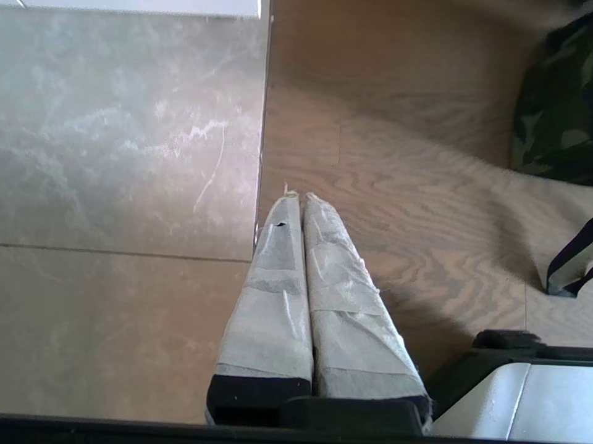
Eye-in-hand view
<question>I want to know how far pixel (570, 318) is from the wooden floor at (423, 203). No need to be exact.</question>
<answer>~29 centimetres</answer>
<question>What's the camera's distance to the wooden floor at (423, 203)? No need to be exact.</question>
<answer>~68 centimetres</answer>
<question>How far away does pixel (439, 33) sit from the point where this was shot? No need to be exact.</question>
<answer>~73 centimetres</answer>
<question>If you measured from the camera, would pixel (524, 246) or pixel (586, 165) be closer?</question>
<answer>Pixel (586, 165)</answer>
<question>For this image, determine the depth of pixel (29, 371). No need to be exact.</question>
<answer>~60 centimetres</answer>
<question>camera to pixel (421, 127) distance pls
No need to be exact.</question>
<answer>~70 centimetres</answer>
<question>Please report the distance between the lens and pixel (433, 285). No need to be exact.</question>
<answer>~66 centimetres</answer>
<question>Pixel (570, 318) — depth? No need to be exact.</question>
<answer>~67 centimetres</answer>
